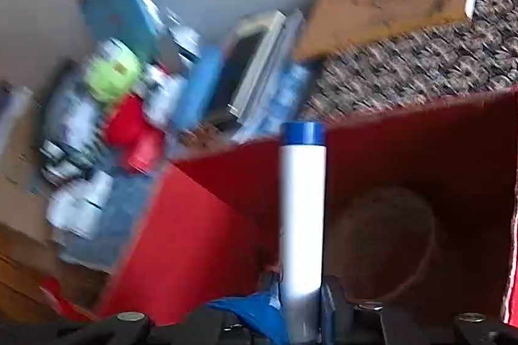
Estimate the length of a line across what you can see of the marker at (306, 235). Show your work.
Real span ~ 1.3 cm
Opposite edges: (279, 235), (324, 236)
Span in pixels = sqrt((324 - 279)**2 + (236 - 235)**2) = 45 px
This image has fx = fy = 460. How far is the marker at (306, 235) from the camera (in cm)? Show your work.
Distance from the camera = focal length * real span / span in pixels = 460 * 1.3 / 45 = 13.3 cm
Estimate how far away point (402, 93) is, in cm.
43.9
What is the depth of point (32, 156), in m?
1.069
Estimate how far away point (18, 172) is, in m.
1.037
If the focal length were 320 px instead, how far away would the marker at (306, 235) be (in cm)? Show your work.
Distance from the camera = focal length * real span / span in pixels = 320 * 1.3 / 45 = 9.2 cm
